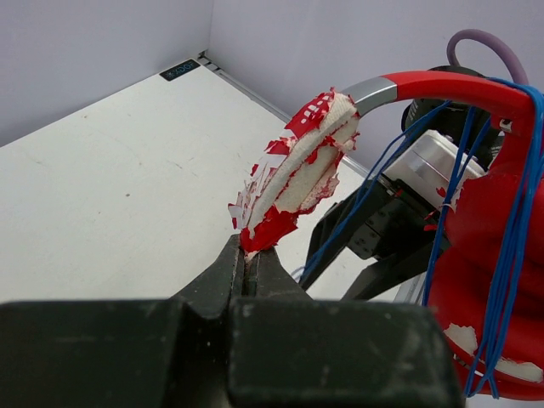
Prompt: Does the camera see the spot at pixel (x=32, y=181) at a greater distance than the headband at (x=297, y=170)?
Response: yes

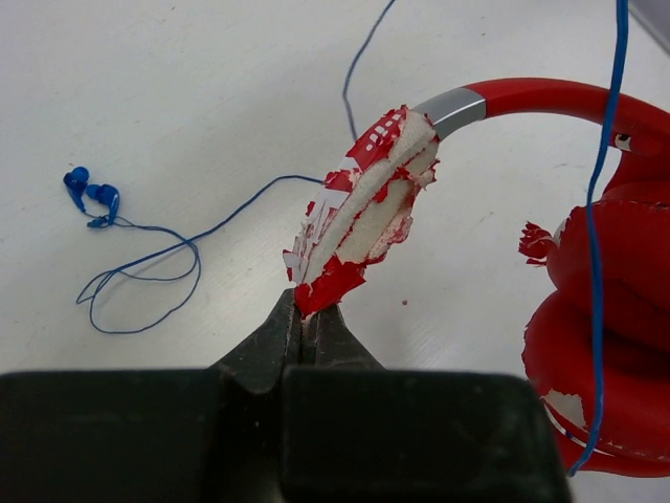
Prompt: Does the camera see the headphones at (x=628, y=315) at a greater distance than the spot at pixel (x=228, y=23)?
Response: no

